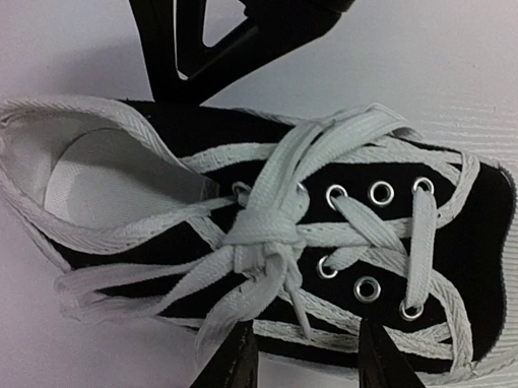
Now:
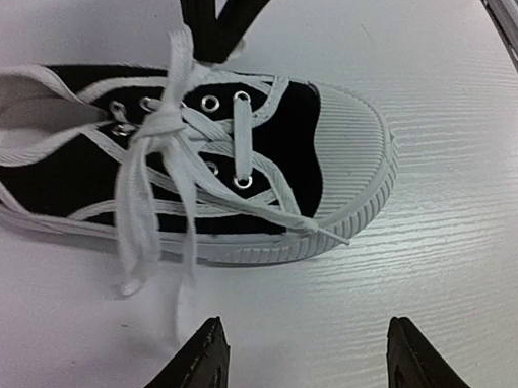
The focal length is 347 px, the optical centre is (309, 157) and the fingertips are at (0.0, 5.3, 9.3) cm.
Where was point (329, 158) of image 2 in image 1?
[517, 281]
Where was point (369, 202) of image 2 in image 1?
out of view
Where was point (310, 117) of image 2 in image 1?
[501, 219]
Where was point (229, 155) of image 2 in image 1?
[399, 273]
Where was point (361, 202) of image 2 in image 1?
out of view
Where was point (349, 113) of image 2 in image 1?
out of view
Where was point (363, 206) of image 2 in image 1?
out of view
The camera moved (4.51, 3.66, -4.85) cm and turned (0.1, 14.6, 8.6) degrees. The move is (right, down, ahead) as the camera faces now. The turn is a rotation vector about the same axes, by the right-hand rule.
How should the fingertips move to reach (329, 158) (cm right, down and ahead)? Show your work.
In image 1: (517, 281)
Lens distortion: too large to triangulate
Depth by eye ≈ 17.5 cm
Right of the camera = (x - centre x) · depth / focal length = (329 - 309) · 17.5 / 347 = 1.0 cm
Down from the camera = (y - centre y) · depth / focal length = (158 - 157) · 17.5 / 347 = 0.1 cm
Offset = (right, down, depth) - fingertips = (1.0, 0.1, 17.5) - (0.0, 5.3, 9.3) = (1.0, -5.2, 8.2) cm
If I closed now, would that point be between the fingertips? no
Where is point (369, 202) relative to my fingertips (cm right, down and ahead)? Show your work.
In image 1: out of view, so can't triangulate
Depth by eye ≈ 17.3 cm
Right of the camera = (x - centre x) · depth / focal length = (369 - 309) · 17.3 / 347 = 3.0 cm
Down from the camera = (y - centre y) · depth / focal length = (202 - 157) · 17.3 / 347 = 2.2 cm
Offset = (right, down, depth) - fingertips = (3.0, 2.2, 17.3) - (0.0, 5.3, 9.3) = (3.0, -3.1, 8.0) cm
If I closed now, would that point be between the fingertips? no
